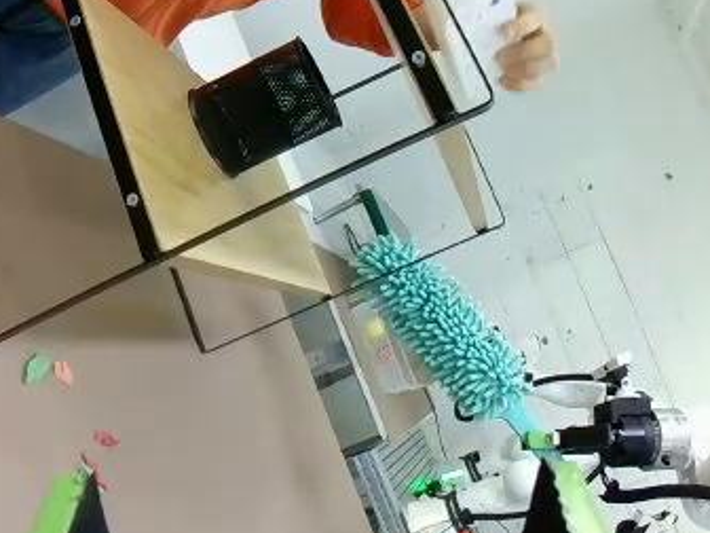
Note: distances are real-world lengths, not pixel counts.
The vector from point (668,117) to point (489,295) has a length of one hundred thirty-five centimetres.
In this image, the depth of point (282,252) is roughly sixty-six centimetres.
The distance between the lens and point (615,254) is three hundred seventy-eight centimetres.
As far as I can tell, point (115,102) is forty-three centimetres from the camera.
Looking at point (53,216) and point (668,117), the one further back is point (668,117).
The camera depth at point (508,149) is three hundred ninety-four centimetres.
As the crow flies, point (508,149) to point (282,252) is three hundred forty-four centimetres.
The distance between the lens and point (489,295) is three hundred ninety centimetres.
